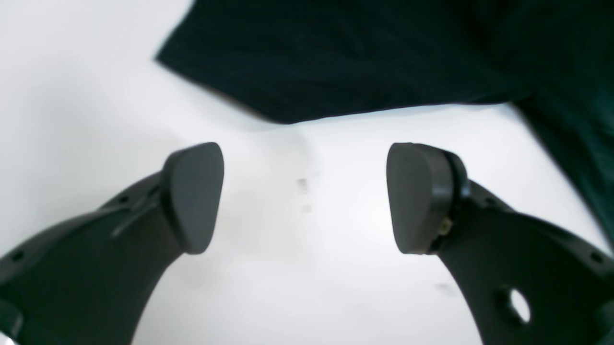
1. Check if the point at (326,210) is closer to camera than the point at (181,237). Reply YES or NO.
NO
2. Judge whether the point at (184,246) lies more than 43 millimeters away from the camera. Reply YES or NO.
YES
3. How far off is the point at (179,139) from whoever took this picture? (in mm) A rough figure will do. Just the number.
173
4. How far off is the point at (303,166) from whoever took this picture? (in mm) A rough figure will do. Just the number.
177
